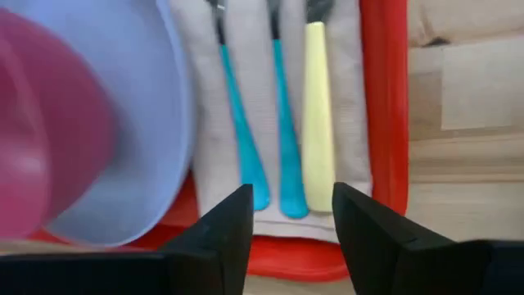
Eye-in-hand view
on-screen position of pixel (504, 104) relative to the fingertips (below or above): above
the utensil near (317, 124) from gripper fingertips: 6.1 cm
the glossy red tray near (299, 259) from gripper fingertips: 8.9 cm
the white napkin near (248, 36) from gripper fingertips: 10.4 cm
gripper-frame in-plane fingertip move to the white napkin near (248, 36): left by 2.2 cm, up by 6.3 cm
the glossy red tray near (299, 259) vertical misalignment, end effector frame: down by 7.6 cm
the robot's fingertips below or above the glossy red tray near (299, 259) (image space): above
